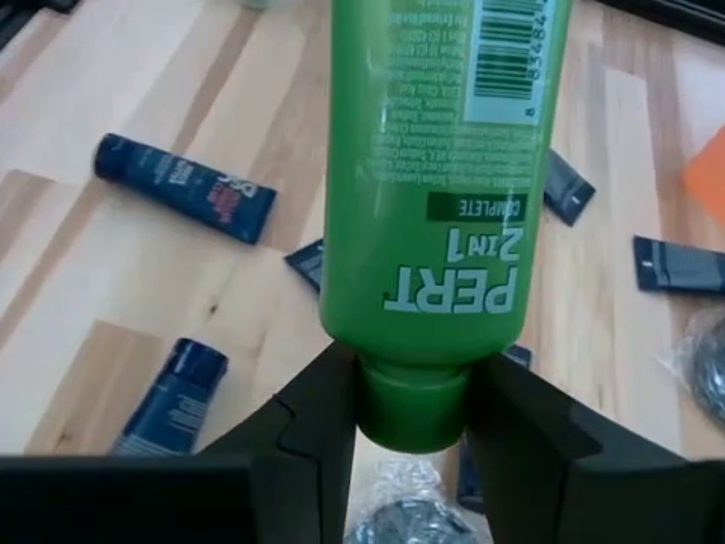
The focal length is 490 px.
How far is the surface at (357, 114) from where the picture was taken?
approximately 75 mm
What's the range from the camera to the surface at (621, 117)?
approximately 441 mm
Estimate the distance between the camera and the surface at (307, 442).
approximately 62 mm
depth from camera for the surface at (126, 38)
approximately 364 mm
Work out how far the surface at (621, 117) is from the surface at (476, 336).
approximately 445 mm
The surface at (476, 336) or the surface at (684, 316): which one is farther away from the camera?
the surface at (684, 316)
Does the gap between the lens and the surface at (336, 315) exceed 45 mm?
yep
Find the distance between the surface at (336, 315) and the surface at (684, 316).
approximately 355 mm
